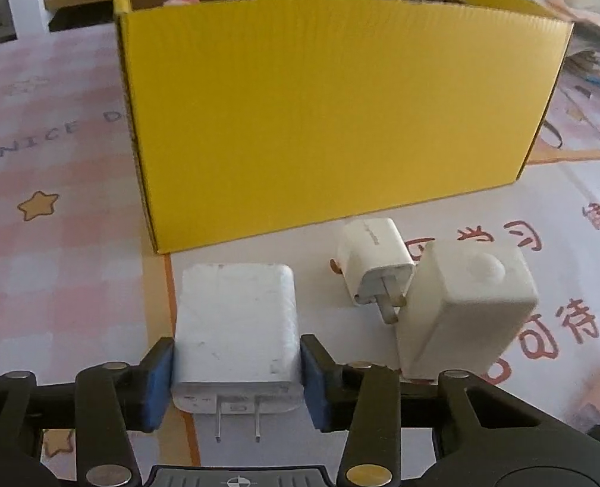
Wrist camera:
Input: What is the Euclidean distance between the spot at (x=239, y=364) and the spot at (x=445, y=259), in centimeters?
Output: About 7.9 centimeters
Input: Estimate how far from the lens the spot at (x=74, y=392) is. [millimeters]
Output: About 84 millimeters
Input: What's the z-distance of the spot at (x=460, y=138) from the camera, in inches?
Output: About 8.8 inches
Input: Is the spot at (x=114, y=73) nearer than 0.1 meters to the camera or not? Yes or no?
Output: No
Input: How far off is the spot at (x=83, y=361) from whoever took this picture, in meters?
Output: About 0.162 meters
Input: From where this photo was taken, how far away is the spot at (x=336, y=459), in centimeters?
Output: About 14.8 centimeters
